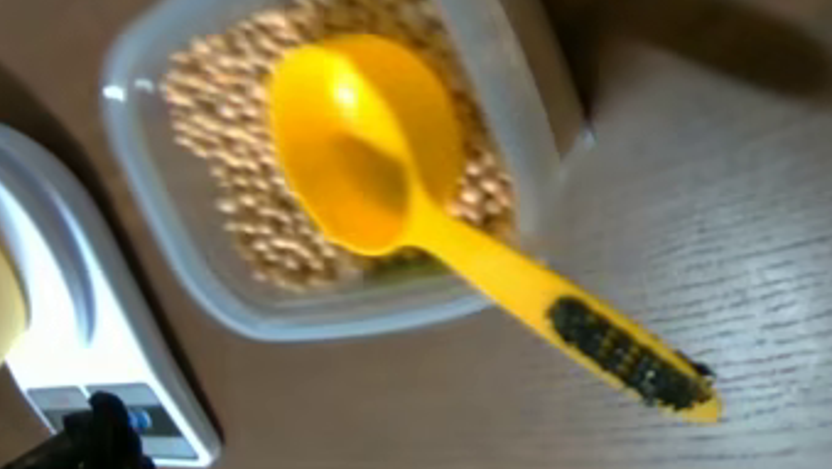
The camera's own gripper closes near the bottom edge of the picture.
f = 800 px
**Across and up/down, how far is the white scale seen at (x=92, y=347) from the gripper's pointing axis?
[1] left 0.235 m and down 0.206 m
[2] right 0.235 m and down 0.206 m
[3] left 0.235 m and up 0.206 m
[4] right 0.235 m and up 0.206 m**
[1]

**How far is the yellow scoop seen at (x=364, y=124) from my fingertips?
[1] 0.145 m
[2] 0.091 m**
[1]

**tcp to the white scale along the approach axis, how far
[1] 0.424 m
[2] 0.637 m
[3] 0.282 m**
[3]

